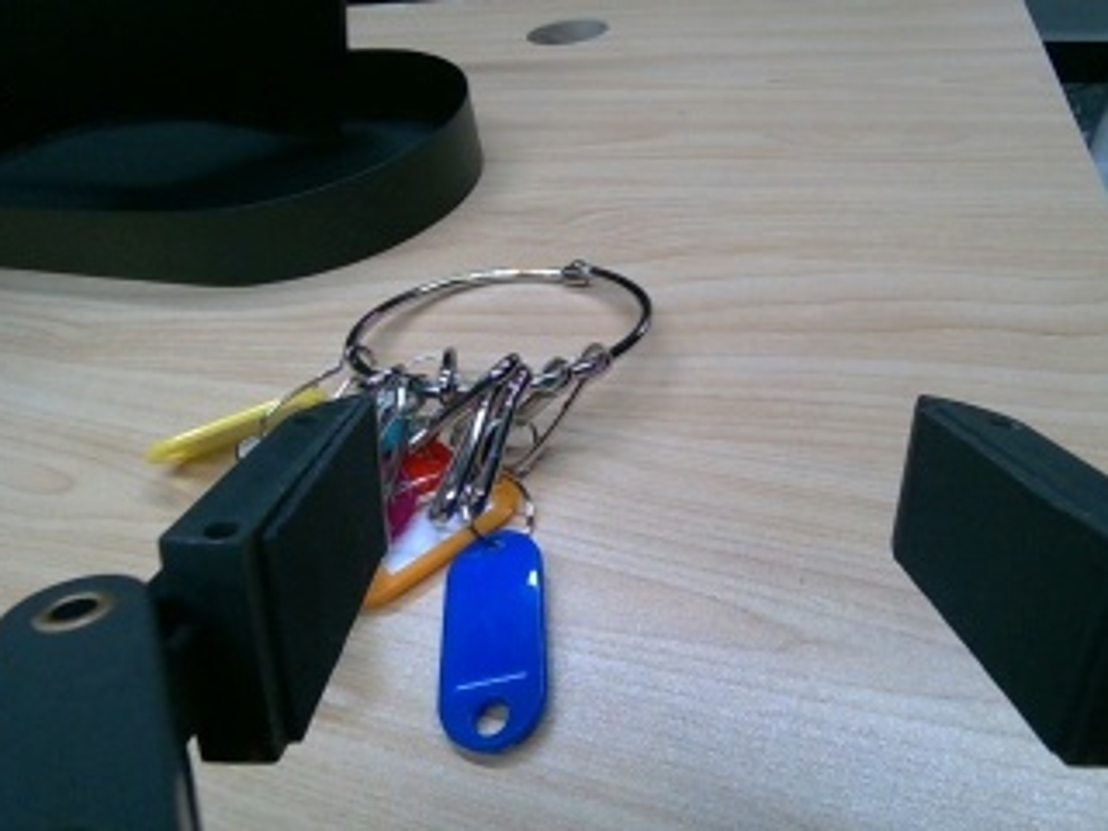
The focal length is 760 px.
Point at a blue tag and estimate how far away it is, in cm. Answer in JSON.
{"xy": [489, 635], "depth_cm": 14.8}
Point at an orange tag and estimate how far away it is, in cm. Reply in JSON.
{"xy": [420, 562], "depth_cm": 16.5}
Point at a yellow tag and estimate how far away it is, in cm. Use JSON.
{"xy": [216, 431], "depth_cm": 19.1}
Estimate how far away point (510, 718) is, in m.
0.136
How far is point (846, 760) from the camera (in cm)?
12.8
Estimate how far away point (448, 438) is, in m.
0.187
